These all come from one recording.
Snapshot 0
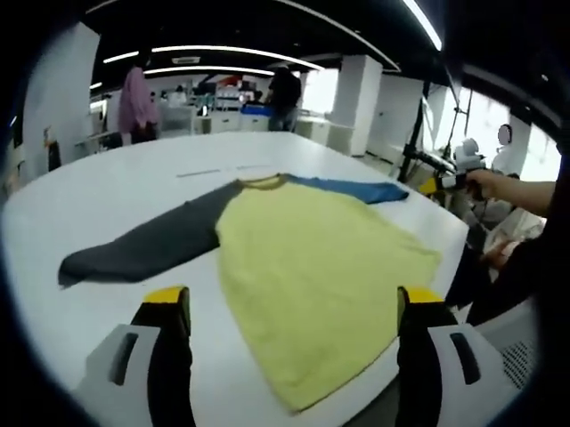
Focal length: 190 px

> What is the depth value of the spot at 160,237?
~24 cm
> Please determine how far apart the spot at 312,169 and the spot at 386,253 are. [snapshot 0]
~39 cm
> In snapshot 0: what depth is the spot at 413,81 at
~316 cm
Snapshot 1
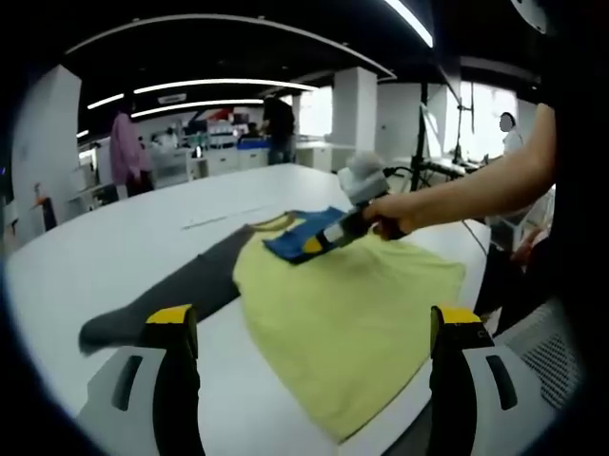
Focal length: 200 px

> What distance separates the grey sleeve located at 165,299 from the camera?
~23 cm
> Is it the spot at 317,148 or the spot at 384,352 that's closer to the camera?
the spot at 384,352
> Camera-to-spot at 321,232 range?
~33 cm
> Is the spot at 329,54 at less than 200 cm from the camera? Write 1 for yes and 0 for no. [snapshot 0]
0
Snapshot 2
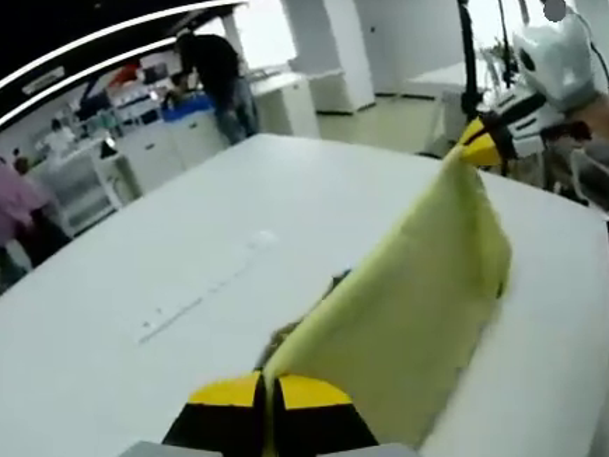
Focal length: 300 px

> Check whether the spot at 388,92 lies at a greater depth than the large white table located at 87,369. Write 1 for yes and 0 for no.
1
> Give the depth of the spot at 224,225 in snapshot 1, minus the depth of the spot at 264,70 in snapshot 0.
-450 cm
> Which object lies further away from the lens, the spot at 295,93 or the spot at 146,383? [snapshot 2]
the spot at 295,93
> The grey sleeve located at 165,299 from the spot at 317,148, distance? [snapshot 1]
~308 cm
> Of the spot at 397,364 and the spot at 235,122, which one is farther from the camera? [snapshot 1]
the spot at 235,122
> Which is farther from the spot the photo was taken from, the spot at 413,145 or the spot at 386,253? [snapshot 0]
the spot at 413,145
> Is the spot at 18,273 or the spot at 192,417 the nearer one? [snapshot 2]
the spot at 192,417
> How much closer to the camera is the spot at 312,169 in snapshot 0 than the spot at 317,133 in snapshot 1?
453 cm
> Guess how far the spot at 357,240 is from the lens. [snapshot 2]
~49 cm
